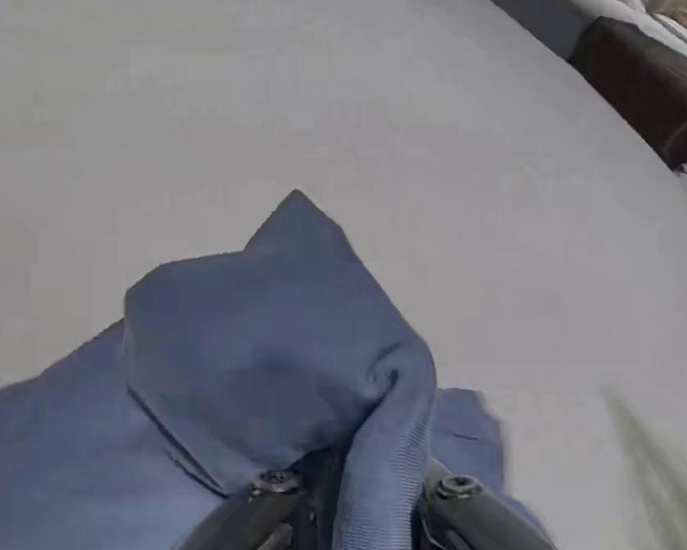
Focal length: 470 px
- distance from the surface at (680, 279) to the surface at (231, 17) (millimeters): 578
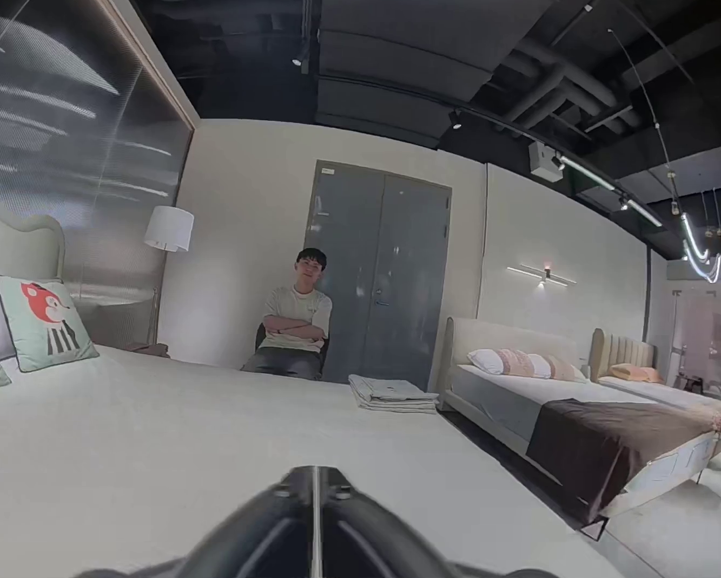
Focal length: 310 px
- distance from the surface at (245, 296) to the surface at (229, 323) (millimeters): 301
